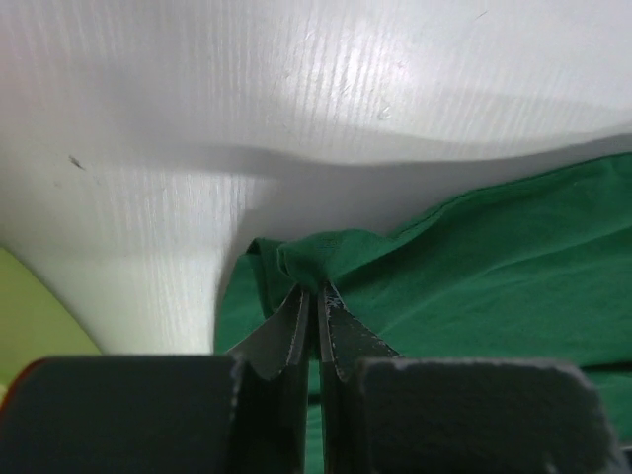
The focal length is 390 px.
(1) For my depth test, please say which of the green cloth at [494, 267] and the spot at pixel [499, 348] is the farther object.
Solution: My answer is the spot at pixel [499, 348].
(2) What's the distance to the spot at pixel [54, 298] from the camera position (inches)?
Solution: Its depth is about 7in.
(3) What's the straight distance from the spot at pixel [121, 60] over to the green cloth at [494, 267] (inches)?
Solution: Just about 8in.
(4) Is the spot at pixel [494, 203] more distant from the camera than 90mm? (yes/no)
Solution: Yes.
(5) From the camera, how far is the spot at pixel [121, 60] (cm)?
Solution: That's 14cm.
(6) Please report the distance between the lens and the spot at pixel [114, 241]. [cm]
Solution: Looks like 18cm.
